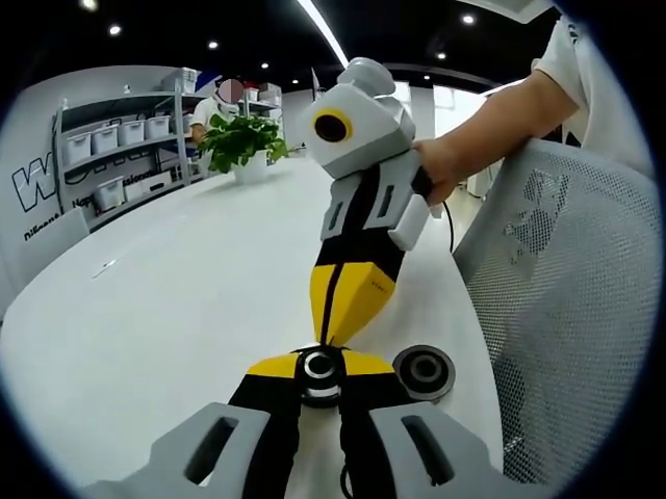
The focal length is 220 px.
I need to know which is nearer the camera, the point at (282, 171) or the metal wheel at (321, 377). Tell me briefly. The metal wheel at (321, 377), it seems.
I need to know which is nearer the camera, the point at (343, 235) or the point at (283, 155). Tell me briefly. The point at (343, 235), it seems.
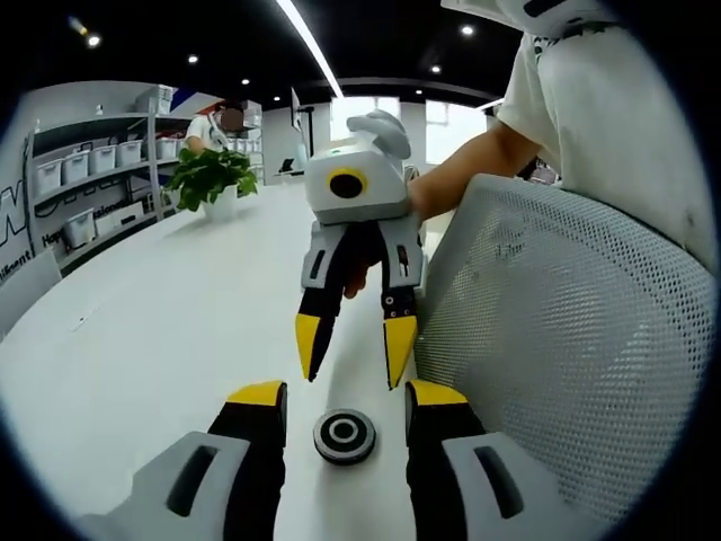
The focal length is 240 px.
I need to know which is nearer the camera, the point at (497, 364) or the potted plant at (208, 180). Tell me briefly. The point at (497, 364), it seems.
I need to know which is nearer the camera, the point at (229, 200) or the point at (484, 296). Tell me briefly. The point at (484, 296), it seems.
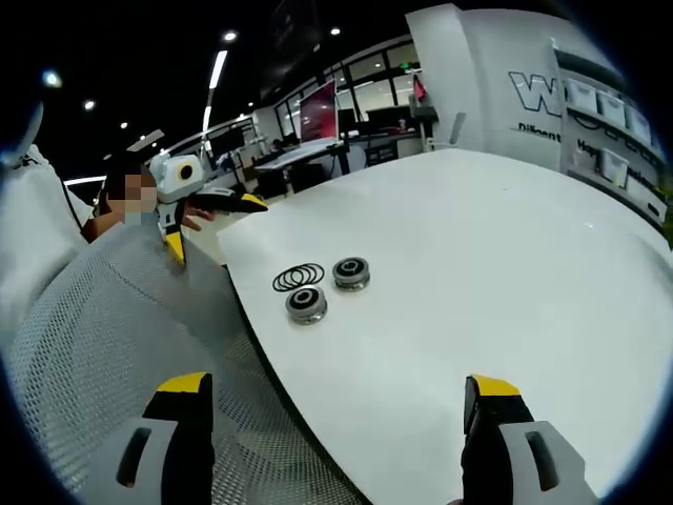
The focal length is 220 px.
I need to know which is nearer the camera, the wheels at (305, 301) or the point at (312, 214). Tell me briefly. The wheels at (305, 301), it seems.
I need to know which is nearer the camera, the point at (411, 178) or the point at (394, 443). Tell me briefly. The point at (394, 443), it seems.
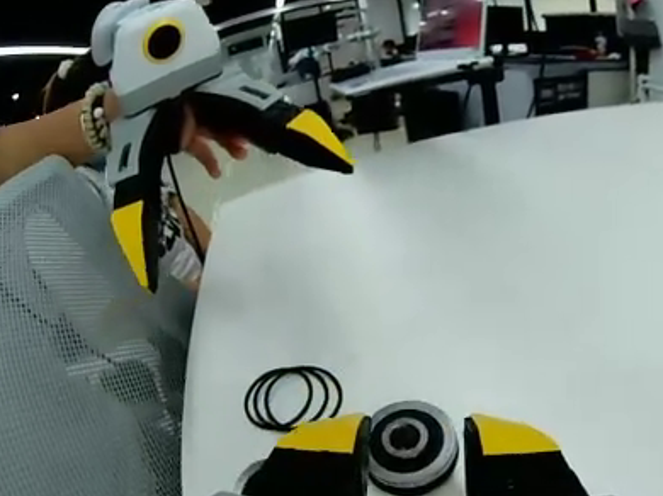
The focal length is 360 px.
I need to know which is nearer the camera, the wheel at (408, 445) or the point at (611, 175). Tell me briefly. The wheel at (408, 445), it seems.
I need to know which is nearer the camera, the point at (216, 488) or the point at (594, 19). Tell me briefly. The point at (216, 488), it seems.
